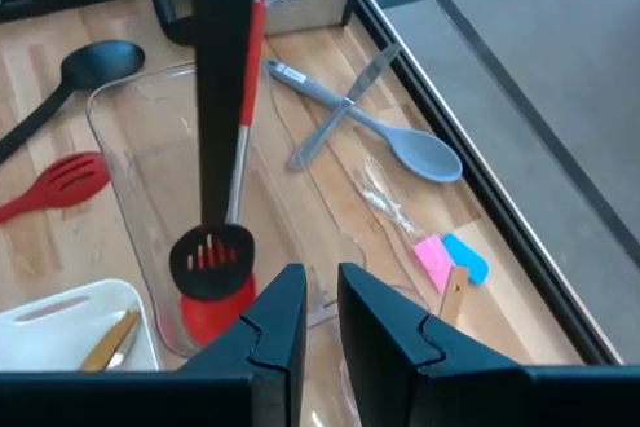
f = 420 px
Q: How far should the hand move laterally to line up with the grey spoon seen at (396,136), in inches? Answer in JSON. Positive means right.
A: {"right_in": 4.5}
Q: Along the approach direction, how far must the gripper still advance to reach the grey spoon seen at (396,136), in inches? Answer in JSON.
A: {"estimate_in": 15.8}
